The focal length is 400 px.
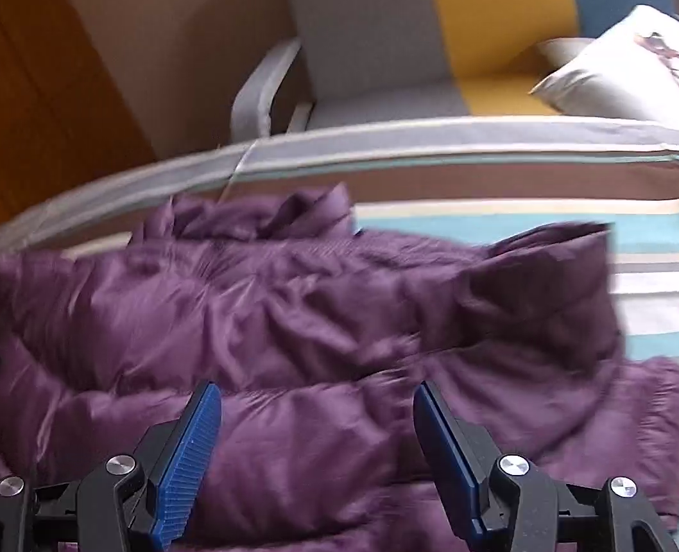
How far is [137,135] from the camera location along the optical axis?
4.905ft

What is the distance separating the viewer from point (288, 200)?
0.29 meters

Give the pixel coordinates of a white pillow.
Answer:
(645, 67)

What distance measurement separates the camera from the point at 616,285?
199 millimetres

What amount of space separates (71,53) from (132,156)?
0.55 metres

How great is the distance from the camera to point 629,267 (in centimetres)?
20.3

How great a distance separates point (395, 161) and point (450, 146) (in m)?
0.05

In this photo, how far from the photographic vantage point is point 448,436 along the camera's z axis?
0.287 feet

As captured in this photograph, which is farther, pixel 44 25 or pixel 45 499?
pixel 44 25

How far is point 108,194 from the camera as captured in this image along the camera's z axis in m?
0.47

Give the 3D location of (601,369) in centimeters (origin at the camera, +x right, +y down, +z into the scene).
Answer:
(11.0, 3.7, 13.5)

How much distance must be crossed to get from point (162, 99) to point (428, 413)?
5.506 ft

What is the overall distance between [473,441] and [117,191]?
523 millimetres

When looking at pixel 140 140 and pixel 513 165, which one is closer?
pixel 513 165

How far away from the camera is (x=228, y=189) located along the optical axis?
36.7 cm

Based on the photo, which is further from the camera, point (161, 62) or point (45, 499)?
point (161, 62)

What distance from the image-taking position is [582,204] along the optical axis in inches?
9.83

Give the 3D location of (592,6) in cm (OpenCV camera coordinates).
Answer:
(64.4, -67.5, 66.1)
